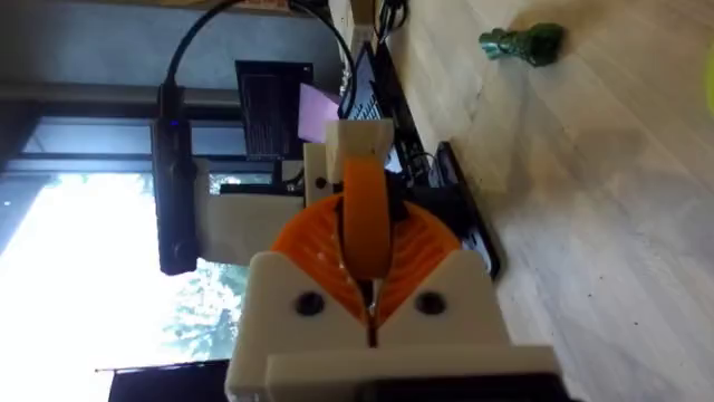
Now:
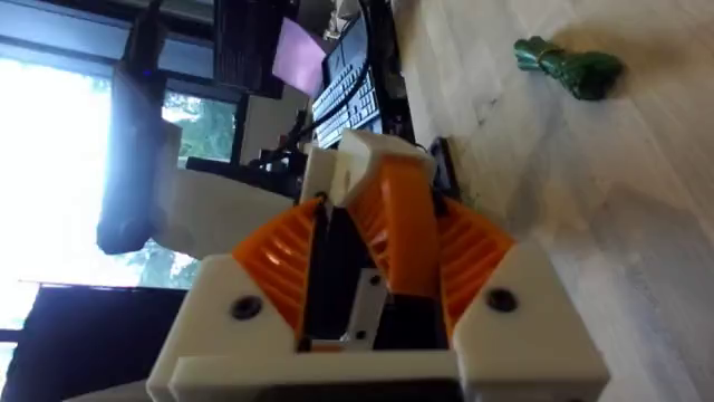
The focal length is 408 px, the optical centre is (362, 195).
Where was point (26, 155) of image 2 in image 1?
[94, 253]
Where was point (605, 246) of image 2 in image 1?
[584, 182]
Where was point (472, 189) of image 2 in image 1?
[476, 177]
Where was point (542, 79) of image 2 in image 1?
[510, 63]
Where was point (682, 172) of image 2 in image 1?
[624, 98]
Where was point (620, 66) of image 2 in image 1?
[561, 29]
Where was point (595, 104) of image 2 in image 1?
[549, 66]
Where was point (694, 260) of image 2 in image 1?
[650, 167]
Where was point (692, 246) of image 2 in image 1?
[646, 155]
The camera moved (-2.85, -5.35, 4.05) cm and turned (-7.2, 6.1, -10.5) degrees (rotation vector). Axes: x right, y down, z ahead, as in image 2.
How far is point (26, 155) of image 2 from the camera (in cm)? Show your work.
In image 1: (94, 253)
Lens distortion: small
With the camera's turn undone = (94, 253) rotated by (7.2, -6.1, 10.5) degrees = (26, 146)
Shift in y = 146 - 155 = -9 px, too small to triangulate
Depth by eye ≈ 226.7 cm
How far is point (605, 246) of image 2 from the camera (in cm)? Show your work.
In image 1: (584, 182)
Lens distortion: small
With the camera's turn undone = (584, 182) rotated by (7.2, -6.1, 10.5) degrees = (535, 168)
Shift in y = 168 - 246 = -78 px
Pixels from centre = 168 - 195 = -27 px
Depth = (focal length × move down - pixels from centre × move ahead) / shift = (408 × (-5.35) - (-27) × 4.05) / (-78) = (-2182.8 - (-109.35)) / (-78) = -2073.45 / (-78) = 26.6 cm
